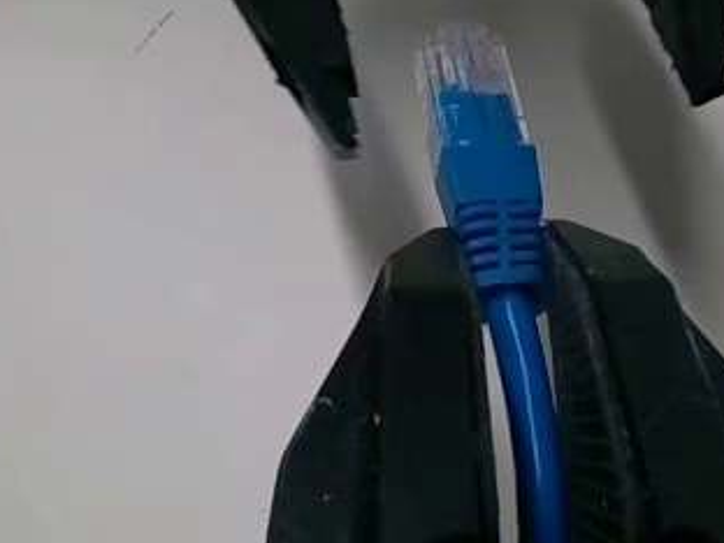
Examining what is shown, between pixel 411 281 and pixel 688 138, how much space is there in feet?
0.41

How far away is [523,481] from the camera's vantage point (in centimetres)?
8.3

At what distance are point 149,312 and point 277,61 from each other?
2.95 inches

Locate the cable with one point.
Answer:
(520, 407)

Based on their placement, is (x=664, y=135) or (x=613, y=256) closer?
(x=613, y=256)

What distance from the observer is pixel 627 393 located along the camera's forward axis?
2.73 inches

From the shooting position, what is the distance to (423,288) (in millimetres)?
80

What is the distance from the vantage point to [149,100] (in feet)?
0.66

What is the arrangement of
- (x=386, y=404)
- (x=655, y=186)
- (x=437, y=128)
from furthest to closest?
(x=655, y=186) → (x=437, y=128) → (x=386, y=404)

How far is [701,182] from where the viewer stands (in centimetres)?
18.1

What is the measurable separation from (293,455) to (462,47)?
2.55 inches

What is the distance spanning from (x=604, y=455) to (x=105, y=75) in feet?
0.55

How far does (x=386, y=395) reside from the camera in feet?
0.23

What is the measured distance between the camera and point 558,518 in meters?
0.08

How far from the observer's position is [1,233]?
7.39 inches

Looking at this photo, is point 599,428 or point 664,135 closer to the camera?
point 599,428

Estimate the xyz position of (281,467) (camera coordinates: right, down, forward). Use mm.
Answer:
(-6, 15, 72)

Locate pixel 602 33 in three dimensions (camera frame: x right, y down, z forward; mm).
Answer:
(54, -54, 200)
